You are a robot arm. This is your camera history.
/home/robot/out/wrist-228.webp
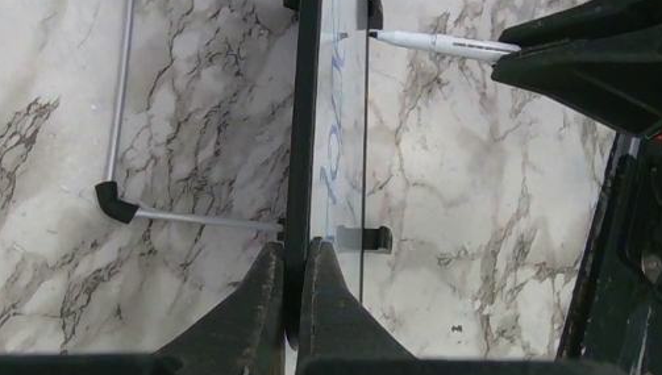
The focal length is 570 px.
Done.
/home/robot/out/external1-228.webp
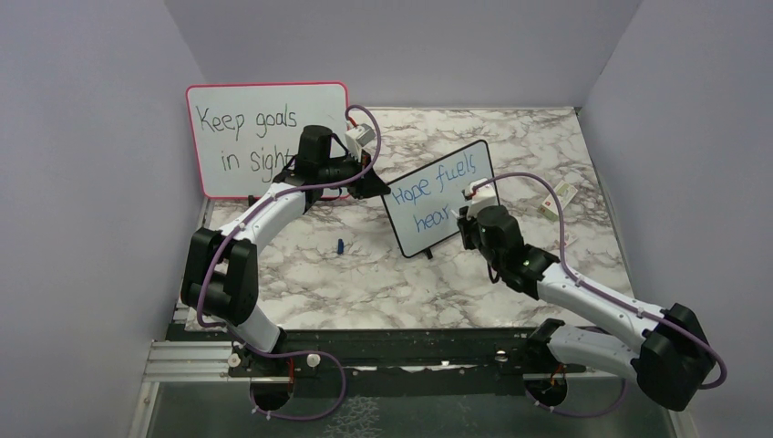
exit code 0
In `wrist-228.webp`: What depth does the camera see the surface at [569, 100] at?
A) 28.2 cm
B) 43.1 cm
A
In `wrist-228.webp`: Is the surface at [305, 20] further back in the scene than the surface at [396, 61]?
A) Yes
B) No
B
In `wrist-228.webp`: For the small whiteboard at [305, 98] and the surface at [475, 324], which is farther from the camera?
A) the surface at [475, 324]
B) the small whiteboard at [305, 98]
A
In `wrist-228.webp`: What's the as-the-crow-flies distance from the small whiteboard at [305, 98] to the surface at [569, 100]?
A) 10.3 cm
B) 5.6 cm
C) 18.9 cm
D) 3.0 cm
C
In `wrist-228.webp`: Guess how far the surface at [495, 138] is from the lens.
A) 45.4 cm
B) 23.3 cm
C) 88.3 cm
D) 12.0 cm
A
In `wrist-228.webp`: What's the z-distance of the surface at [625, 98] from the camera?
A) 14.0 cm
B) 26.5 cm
B
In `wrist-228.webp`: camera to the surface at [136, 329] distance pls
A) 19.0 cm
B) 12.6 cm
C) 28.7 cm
C
